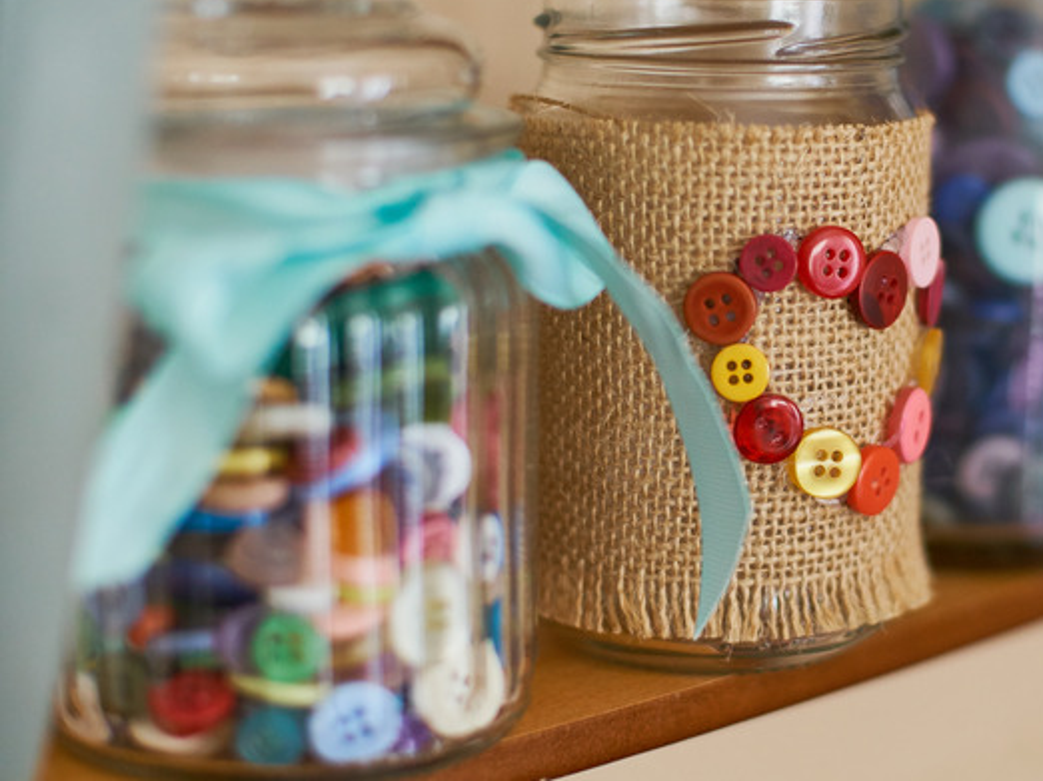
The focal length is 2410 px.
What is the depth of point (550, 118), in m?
0.525
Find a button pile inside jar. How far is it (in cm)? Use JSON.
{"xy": [1024, 268], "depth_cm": 58.8}
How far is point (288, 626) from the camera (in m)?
0.453
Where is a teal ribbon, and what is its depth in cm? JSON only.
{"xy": [290, 266], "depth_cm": 44.1}
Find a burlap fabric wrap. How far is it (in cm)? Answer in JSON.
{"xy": [804, 350], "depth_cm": 51.4}
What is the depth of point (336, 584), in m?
0.457
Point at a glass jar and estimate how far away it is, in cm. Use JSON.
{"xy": [738, 254], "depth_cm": 50.8}
